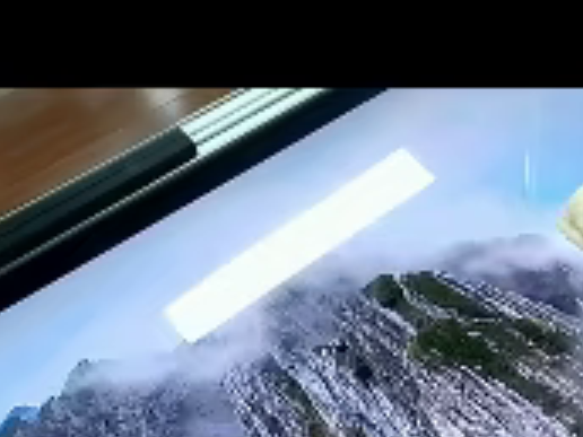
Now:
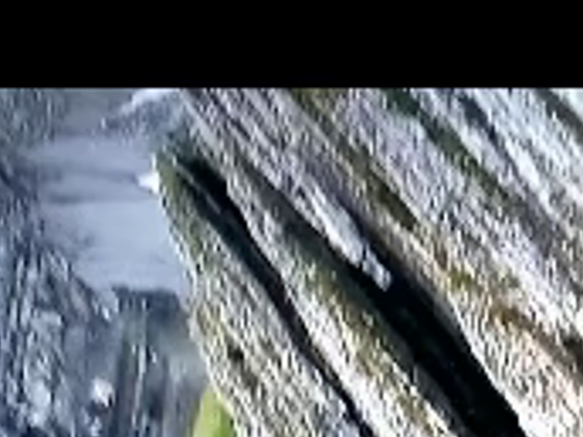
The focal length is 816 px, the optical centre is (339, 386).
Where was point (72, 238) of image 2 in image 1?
out of view
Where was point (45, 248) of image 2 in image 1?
out of view
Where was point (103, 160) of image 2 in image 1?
out of view
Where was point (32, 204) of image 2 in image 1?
out of view
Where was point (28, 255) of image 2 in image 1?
out of view
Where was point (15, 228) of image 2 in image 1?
out of view
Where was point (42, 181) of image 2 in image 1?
out of view
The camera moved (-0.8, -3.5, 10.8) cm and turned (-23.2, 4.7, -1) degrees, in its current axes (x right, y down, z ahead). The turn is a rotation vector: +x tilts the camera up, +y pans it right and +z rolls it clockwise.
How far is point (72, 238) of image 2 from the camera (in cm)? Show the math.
Match in image 1: out of view, so can't triangulate
Depth ~ 45.7 cm
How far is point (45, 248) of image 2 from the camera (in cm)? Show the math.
Match in image 1: out of view, so can't triangulate
Depth ~ 45.6 cm
